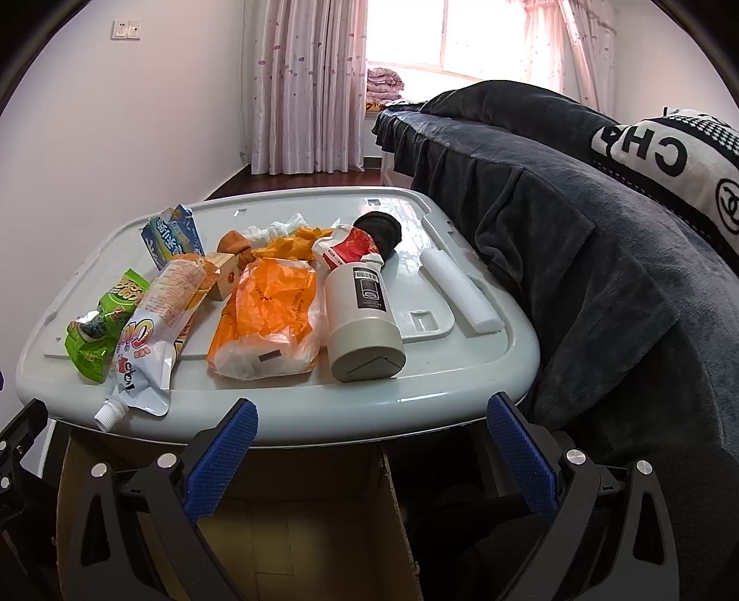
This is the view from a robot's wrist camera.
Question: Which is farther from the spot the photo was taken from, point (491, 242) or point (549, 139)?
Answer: point (549, 139)

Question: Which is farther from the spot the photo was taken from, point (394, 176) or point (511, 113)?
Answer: point (394, 176)

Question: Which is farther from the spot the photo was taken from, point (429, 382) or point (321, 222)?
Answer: point (321, 222)

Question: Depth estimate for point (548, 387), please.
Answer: 185 millimetres

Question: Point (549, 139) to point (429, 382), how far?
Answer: 571 millimetres

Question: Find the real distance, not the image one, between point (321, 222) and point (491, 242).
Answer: 238 millimetres

